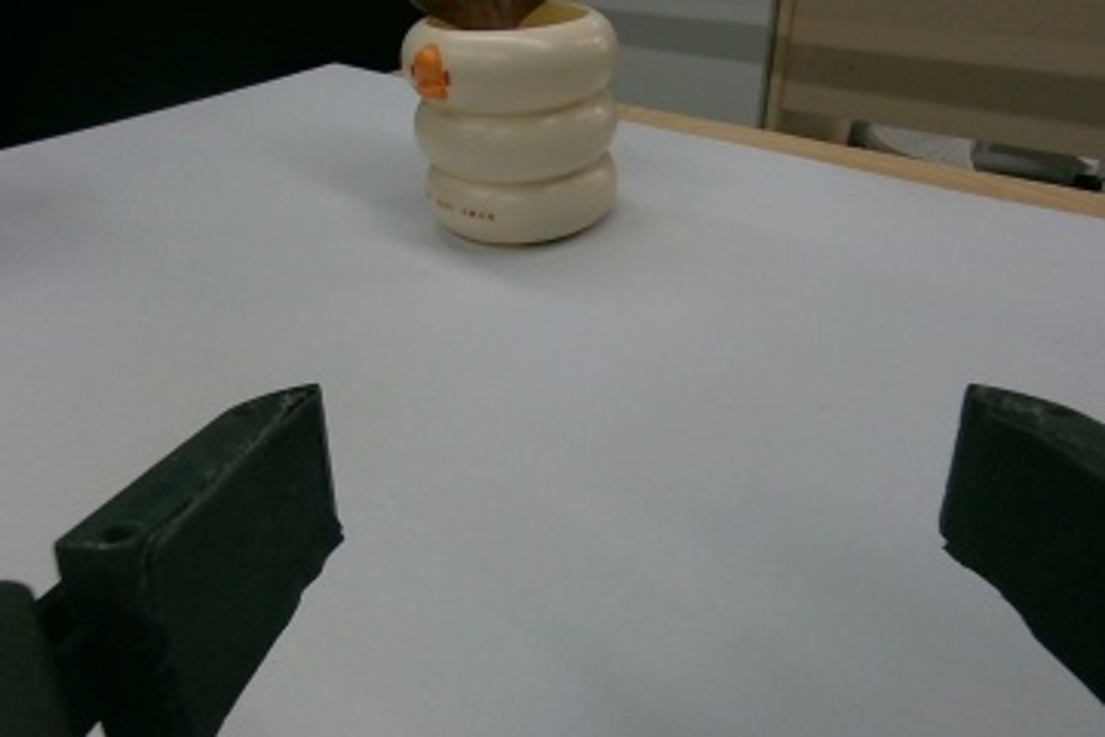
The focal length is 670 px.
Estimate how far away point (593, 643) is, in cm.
16.7
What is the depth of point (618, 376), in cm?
25.3
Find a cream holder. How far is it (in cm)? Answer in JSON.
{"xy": [517, 118], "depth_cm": 29.9}
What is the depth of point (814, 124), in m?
1.630
